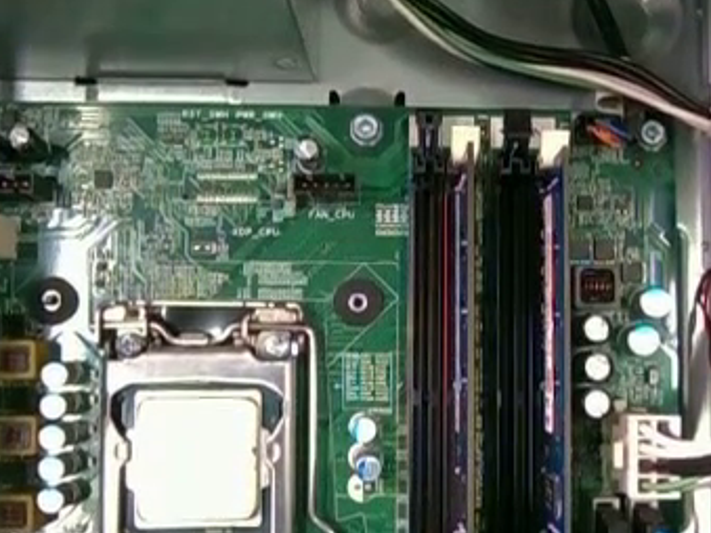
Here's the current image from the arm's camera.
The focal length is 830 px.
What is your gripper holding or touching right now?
No gripper is visible in the photo, and nothing can be seen being held.
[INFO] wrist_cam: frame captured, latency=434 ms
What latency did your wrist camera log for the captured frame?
The logged latency was 434 ms.
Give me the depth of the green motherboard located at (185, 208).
roughly 21.4 centimeters
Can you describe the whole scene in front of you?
I am looking down into a metal computer case with a green motherboard inside. A processor sits in a metal frame at the lower left, and tall memory slots run down the board to its right. Bundles of cables cross the upper right, and a white connector is plugged in near the lower right.
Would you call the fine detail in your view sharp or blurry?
Blurry
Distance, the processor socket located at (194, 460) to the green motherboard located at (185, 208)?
roughly 6.2 centimeters
